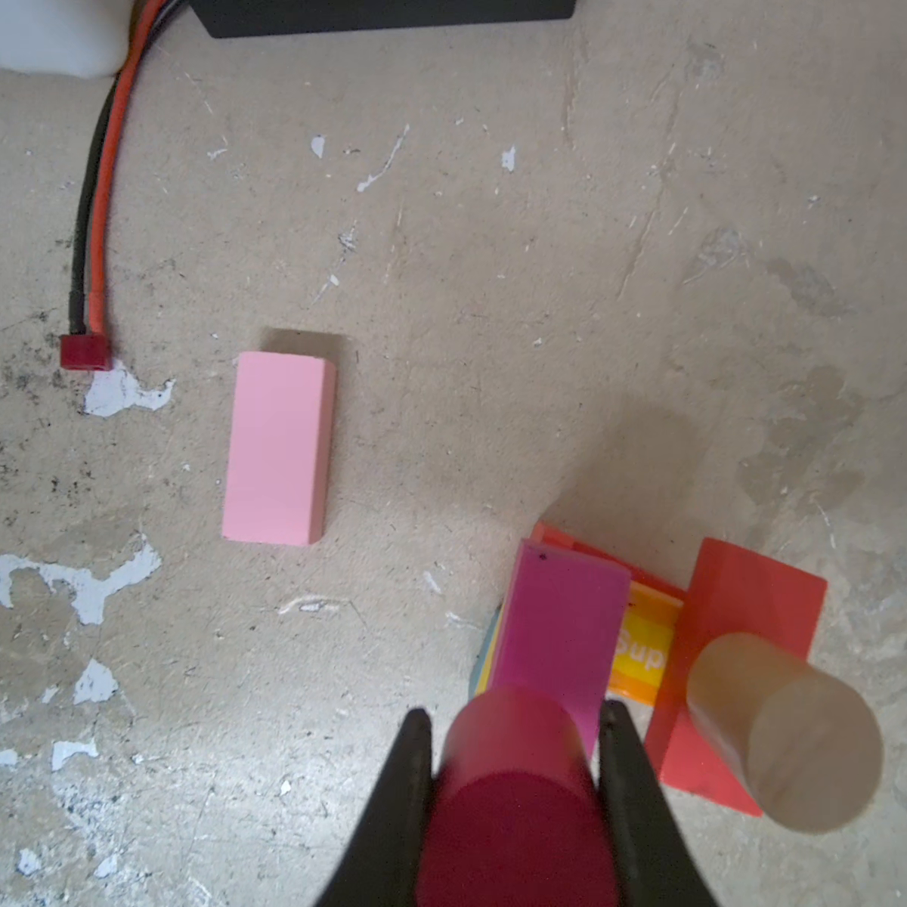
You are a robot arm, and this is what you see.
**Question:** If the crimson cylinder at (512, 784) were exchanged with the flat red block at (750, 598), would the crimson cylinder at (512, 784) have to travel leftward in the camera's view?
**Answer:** no

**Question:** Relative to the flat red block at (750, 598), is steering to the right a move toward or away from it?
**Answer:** toward

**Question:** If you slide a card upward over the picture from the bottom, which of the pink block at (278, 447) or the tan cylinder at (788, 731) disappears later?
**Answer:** the pink block

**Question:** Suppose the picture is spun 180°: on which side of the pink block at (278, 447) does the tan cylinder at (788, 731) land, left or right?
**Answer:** left

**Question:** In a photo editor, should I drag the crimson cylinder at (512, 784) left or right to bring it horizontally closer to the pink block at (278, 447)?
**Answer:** left

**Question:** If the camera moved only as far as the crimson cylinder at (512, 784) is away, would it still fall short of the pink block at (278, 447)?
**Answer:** yes

